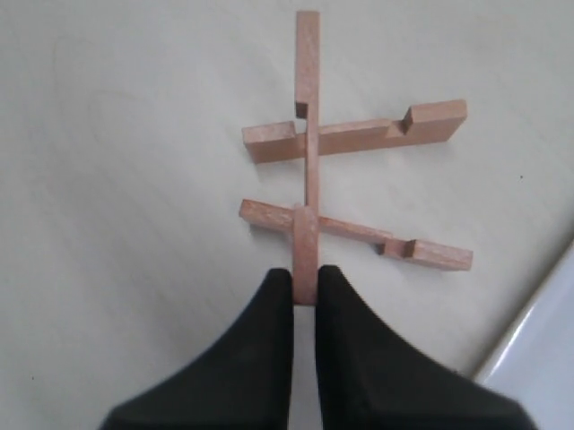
Input: I want to know how far the surface at (552, 302) is from the camera. A rough figure will do.
Output: 15 centimetres
Input: How far into the scene is the surface at (403, 250), counting from the camera? A rough figure will do.
Output: 15 centimetres
Input: How far is the surface at (152, 244) from me, looking through this camera? A rough figure will do.
Output: 17 centimetres
Input: For this image, determine the depth of the surface at (272, 332). A rough figure will do.
Output: 8 centimetres
Input: In the actual world, the surface at (272, 332) is how far from the surface at (403, 250)? A rough figure will do.
Output: 8 centimetres
Input: What's the distance from my viewpoint to the surface at (535, 268)? A rough figure will do.
Output: 16 centimetres
Input: The surface at (102, 228) is how far from the camera? A rough figure will do.
Output: 17 centimetres
Input: Range to the surface at (73, 265)? A rough figure will do.
Output: 17 centimetres
